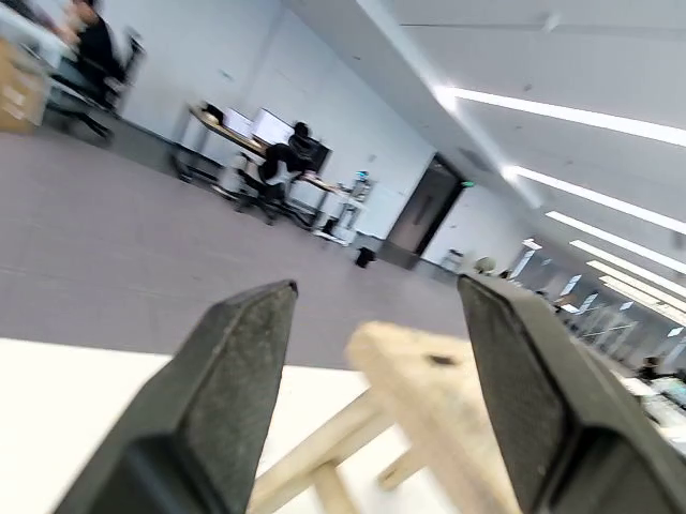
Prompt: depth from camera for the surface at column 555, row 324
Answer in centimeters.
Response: 6 centimeters.

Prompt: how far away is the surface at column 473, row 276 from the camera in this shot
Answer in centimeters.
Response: 9 centimeters.

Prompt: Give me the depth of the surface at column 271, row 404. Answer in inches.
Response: 3 inches.

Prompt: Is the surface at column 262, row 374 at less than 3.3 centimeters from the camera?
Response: No.

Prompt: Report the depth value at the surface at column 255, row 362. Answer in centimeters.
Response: 8 centimeters.

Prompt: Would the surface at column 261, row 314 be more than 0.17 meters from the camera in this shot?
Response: No.

